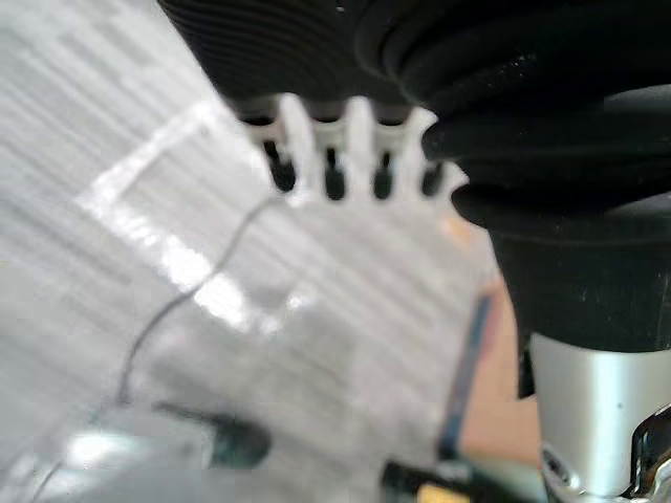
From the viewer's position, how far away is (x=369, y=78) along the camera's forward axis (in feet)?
0.28

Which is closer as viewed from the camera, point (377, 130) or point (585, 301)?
point (585, 301)

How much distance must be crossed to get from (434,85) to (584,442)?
0.14 metres

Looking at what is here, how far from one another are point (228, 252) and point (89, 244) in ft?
0.71

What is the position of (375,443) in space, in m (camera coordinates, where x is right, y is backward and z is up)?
(0.057, -0.644, -0.370)

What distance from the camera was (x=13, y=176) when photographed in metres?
0.50

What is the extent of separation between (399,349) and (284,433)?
1.033 feet

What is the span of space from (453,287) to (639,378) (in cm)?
84.2

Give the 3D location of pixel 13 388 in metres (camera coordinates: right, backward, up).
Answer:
(-0.453, -0.420, -0.172)

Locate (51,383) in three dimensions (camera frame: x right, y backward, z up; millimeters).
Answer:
(-417, -442, -172)

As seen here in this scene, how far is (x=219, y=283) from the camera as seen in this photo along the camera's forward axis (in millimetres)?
602

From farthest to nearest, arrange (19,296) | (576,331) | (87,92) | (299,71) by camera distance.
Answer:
(87,92), (19,296), (576,331), (299,71)

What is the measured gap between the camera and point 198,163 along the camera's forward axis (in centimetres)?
66.3

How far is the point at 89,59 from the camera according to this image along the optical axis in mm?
627

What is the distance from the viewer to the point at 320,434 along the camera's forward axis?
0.60m

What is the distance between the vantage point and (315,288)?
2.288 feet

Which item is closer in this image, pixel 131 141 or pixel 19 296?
pixel 19 296

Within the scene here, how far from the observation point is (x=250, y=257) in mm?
650

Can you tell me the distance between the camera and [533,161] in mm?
63

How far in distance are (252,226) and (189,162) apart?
0.592ft

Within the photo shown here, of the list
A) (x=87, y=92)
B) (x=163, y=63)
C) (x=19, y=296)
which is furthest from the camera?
(x=163, y=63)

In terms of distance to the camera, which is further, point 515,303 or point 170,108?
point 170,108

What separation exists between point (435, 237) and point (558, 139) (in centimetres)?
93.3
